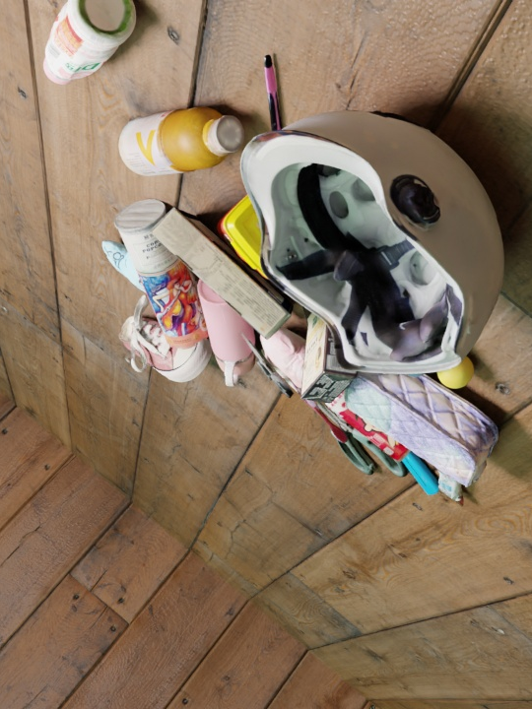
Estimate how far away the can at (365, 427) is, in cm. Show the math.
Edges: (333, 399), (402, 459)
Physical size parallel to the image plane ~ 12.3 cm
Apparent size = sqrt((402 - 333)**2 + (459 - 399)**2) = 91 px
Focal length ~ 900 px
Depth = focal length * physical size / apparent size = 900 * 12.3 / 91 = 121.6 cm
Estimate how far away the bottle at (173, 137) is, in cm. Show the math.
Edges: (118, 151), (243, 130)
Physical size parallel to the image plane ~ 13.9 cm
Apparent size = sqrt((243 - 118)**2 + (151 - 130)**2) = 127 px
Depth = focal length * physical size / apparent size = 900 * 13.9 / 127 = 98.5 cm
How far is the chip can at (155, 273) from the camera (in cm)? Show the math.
Edges: (136, 202), (197, 343)
Physical size parallel to the image plane ~ 21.6 cm
Apparent size = sqrt((197 - 136)**2 + (343 - 202)**2) = 154 px
Depth = focal length * physical size / apparent size = 900 * 21.6 / 154 = 126.2 cm
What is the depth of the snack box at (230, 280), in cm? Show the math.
Edges: (163, 214), (285, 325)
Physical size parallel to the image plane ~ 19.9 cm
Apparent size = sqrt((285 - 163)**2 + (325 - 214)**2) = 165 px
Depth = focal length * physical size / apparent size = 900 * 19.9 / 165 = 108.5 cm
